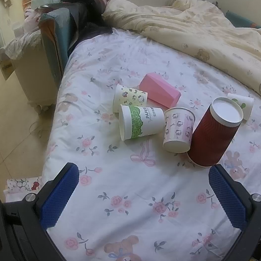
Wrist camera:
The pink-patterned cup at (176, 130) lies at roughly 10.5 inches from the camera.
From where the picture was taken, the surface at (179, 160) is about 11.4 inches away.
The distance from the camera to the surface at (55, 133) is 12.1 inches.
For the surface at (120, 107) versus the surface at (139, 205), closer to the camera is the surface at (139, 205).
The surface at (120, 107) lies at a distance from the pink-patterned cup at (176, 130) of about 4.5 inches.
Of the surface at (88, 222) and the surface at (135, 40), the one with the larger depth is the surface at (135, 40).
